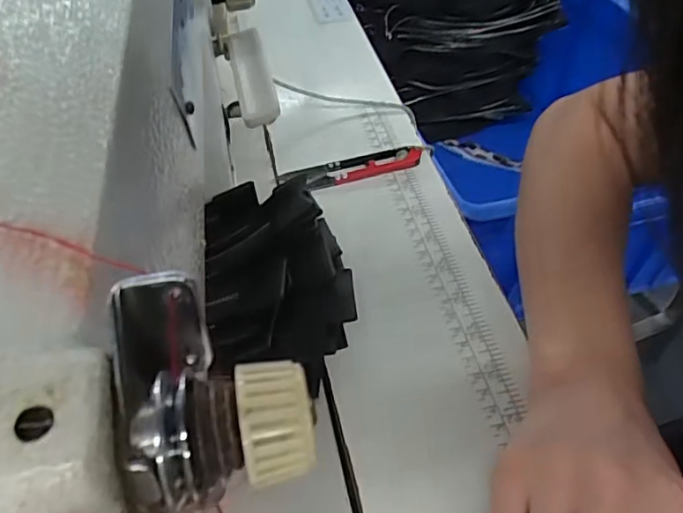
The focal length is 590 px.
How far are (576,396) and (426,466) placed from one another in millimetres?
77

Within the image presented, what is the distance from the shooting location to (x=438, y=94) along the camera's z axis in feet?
2.572

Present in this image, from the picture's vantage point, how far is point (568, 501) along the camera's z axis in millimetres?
218

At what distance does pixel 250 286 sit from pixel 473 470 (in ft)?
0.469

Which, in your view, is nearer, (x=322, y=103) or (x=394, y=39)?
(x=322, y=103)

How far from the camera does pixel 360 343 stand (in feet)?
1.084

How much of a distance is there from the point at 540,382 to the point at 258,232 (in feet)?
0.561

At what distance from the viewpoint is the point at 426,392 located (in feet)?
1.018

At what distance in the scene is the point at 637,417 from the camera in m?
0.248

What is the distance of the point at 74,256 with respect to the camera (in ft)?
0.266

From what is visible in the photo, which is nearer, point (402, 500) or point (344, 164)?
point (402, 500)

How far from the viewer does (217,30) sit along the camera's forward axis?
0.429 metres

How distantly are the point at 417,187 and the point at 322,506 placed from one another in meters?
0.226

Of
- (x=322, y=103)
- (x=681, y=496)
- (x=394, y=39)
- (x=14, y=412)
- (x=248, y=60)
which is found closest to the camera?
(x=14, y=412)

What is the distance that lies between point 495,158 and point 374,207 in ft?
1.582

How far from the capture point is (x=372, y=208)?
40.0 centimetres

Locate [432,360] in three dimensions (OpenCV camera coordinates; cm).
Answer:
(4.9, 5.6, 32.2)

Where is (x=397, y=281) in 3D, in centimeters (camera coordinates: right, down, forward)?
(3.4, 1.5, 35.8)

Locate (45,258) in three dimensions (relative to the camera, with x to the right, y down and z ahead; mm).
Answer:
(-40, 0, 79)

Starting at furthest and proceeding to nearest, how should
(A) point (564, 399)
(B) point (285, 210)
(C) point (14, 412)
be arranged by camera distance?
(B) point (285, 210), (A) point (564, 399), (C) point (14, 412)

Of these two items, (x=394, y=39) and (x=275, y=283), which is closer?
(x=275, y=283)

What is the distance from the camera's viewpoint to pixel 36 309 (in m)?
0.075

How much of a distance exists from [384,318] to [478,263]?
0.070 metres
